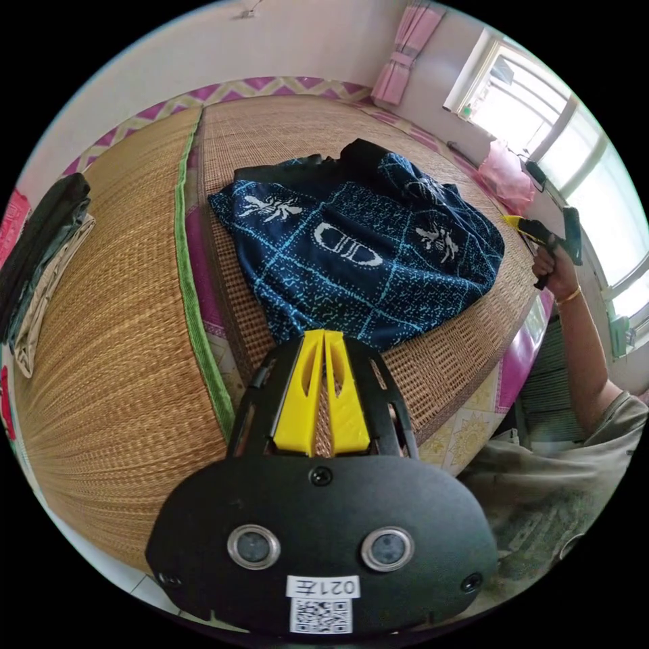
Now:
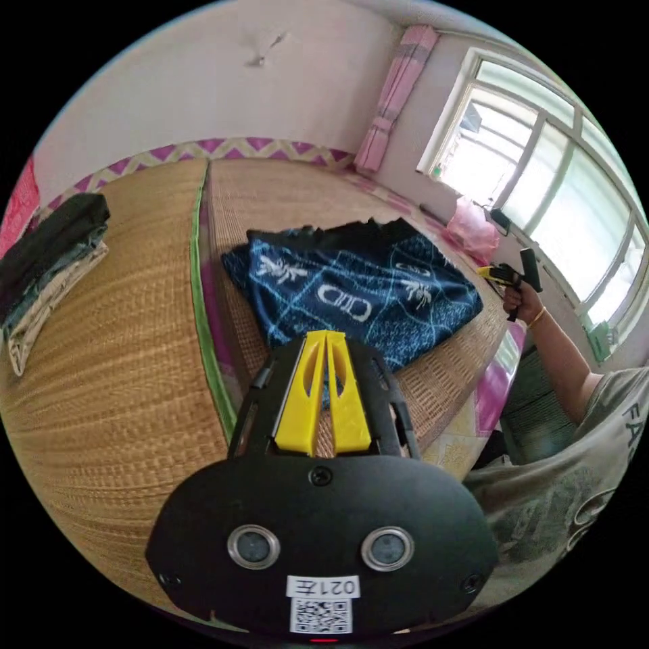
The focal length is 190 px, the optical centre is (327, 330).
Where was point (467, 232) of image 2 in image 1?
[501, 178]
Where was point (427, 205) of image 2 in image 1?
[456, 144]
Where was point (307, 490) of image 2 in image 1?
on the gripper
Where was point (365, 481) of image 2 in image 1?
on the gripper
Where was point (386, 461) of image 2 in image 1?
on the gripper
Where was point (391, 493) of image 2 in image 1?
on the gripper
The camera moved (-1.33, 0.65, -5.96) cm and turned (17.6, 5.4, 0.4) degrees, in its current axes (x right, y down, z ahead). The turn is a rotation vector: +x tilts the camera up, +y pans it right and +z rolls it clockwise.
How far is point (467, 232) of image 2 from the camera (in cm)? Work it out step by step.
In image 1: (501, 178)
Lens distortion: too large to triangulate
Depth by eye ≈ 93.0 cm
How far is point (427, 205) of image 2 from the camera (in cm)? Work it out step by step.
In image 1: (456, 144)
Lens distortion: too large to triangulate
Depth by eye ≈ 142.4 cm
